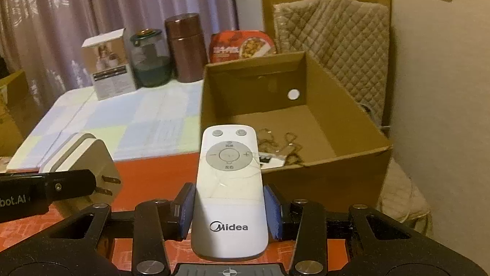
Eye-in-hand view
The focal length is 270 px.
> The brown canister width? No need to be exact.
4 inches
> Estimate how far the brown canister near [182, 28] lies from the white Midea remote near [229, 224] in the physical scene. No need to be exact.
27 inches
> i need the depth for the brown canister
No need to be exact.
29 inches
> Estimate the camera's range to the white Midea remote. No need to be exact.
5 inches
